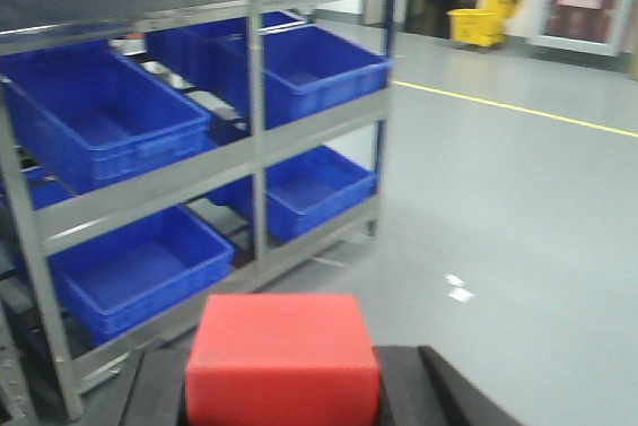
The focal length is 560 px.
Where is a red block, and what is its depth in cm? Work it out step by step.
Position in the image: (283, 376)
Edge pixels: (188, 408), (376, 408)
Size in pixels = 376 - 188 = 188 px
Actual size ≈ 3.1 cm
Distance = focal length × actual size / size in pixels = 560 × 3.1 / 188 = 9.2 cm
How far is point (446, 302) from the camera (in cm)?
181.9
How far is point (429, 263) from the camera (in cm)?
200.9
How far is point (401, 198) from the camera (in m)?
2.431
